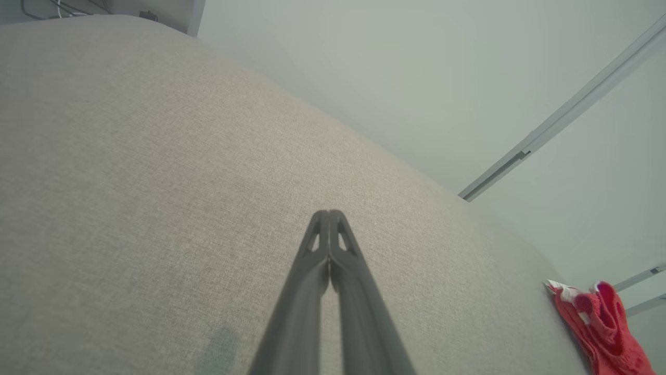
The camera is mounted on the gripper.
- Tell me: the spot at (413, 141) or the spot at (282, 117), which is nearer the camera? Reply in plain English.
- The spot at (282, 117) is closest.
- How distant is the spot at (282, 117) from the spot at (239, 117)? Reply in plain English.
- Around 7.1 centimeters.
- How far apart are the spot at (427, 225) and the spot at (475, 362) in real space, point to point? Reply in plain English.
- About 16.8 centimeters, straight-line.
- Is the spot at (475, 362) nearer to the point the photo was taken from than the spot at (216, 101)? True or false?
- true
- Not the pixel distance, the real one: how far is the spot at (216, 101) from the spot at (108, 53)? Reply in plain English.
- About 11.7 centimeters, straight-line.
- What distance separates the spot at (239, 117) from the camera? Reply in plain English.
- About 30.1 centimeters from the camera.
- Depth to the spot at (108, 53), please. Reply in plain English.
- Roughly 26.0 centimeters from the viewpoint.
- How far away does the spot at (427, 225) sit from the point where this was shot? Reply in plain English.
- 35.9 centimeters.
